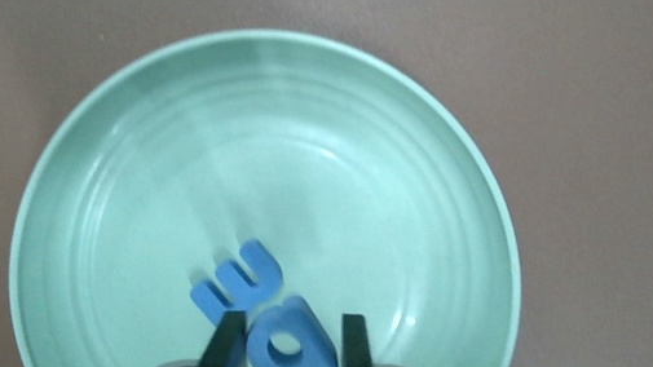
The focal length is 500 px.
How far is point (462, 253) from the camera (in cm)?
20.5
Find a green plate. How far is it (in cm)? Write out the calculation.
Position in the image: (287, 140)
Endpoints: (20, 213), (507, 213)
Apparent span = 507 − 20 = 487 px
Actual span ≈ 18.8 cm
Distance from the camera = focal length × actual span / apparent span = 500 × 18.8 / 487 = 19.3 cm
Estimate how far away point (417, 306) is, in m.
0.211
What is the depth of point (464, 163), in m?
0.194
